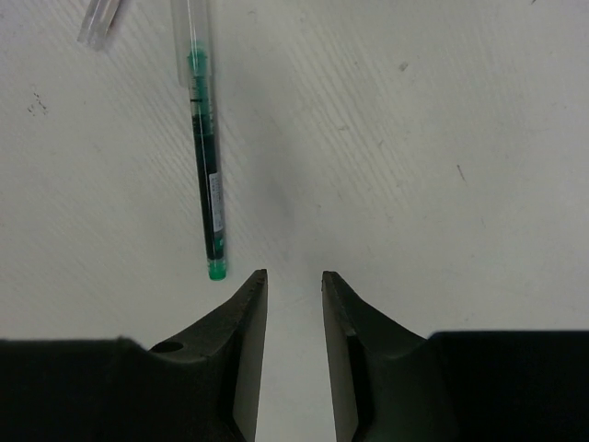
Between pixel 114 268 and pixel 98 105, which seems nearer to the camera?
pixel 98 105

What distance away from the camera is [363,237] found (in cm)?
19.9

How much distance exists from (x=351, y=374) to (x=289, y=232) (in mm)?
128

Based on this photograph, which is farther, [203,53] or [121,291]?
[121,291]

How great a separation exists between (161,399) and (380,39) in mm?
168

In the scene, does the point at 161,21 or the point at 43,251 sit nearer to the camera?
the point at 161,21

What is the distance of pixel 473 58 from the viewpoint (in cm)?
16.9

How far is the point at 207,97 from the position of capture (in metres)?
0.16

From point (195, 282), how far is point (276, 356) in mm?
70

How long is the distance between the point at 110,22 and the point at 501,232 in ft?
0.73

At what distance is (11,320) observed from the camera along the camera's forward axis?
0.20 metres

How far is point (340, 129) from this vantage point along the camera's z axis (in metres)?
0.18

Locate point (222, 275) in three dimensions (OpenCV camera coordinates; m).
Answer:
(-0.042, 0.028, 0.196)

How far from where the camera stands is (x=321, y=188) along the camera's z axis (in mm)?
187

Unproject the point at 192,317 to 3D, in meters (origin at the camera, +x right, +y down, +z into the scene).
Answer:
(-0.062, 0.054, 0.210)

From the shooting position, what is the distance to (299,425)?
24.8 centimetres

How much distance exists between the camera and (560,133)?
18.5 cm
